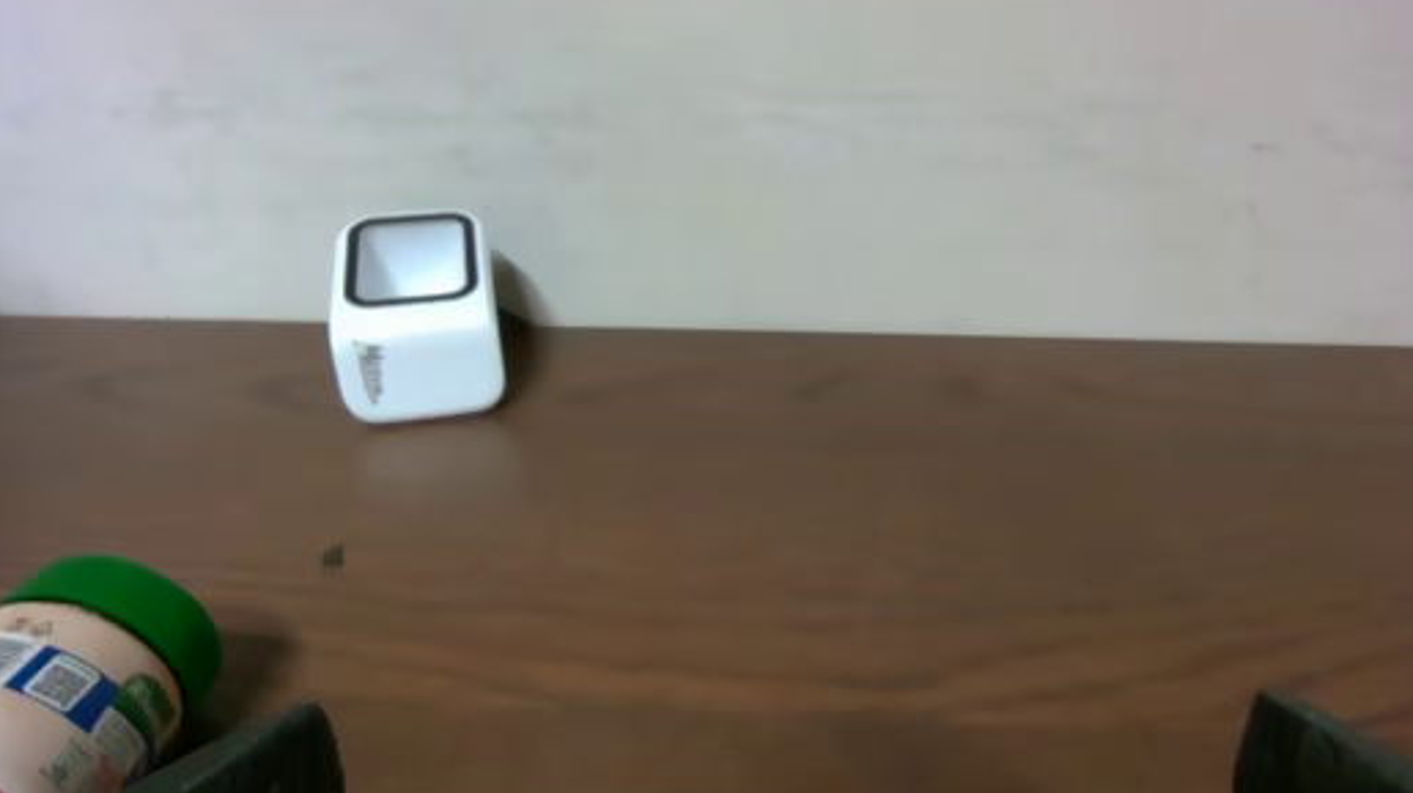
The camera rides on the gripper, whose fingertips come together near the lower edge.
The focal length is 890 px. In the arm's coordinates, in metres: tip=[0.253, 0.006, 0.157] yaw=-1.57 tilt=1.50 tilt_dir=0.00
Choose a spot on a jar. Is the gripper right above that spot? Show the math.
Jar: pixel (45, 692)
Where the gripper would land: below the picture
Gap right in the picture ~ -0.205 m
Gap up in the picture ~ 0.114 m
Picture right, in the arm's axes = (cos(yaw), sin(yaw)) = (cos(-1.57), sin(-1.57)) = (0.001, -1.000)
Picture up, in the arm's axes = (-sin(yaw), cos(yaw)) = (1.000, 0.001)
Move = gap right * picture right + gap up * picture up = -0.205 * (0.001, -1.000) + 0.114 * (1.000, 0.001) = (0.114, 0.205) m
Goal = tip + move = (0.253, 0.006) + (0.114, 0.205) = (0.367, 0.211) m
Length of the move = sqrt(0.114**2 + 0.205**2) = 0.235 m
Lined up (within 0.02 m)? 0.235 >= 0.02, so no
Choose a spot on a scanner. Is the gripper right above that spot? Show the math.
Scanner: pixel (415, 314)
Where the gripper would land: below the picture
Gap right in the picture ~ -0.198 m
Gap up in the picture ~ 0.385 m
Picture right, in the arm's axes = (cos(yaw), sin(yaw)) = (cos(-1.57), sin(-1.57)) = (0.001, -1.000)
Picture up, in the arm's axes = (-sin(yaw), cos(yaw)) = (1.000, 0.001)
Move = gap right * picture right + gap up * picture up = -0.198 * (0.001, -1.000) + 0.385 * (1.000, 0.001) = (0.385, 0.198) m
Goal = tip + move = (0.253, 0.006) + (0.385, 0.198) = (0.638, 0.204) m
Length of the move = sqrt(0.385**2 + 0.198**2) = 0.433 m
Lined up (within 0.02 m)? 0.433 >= 0.02, so no
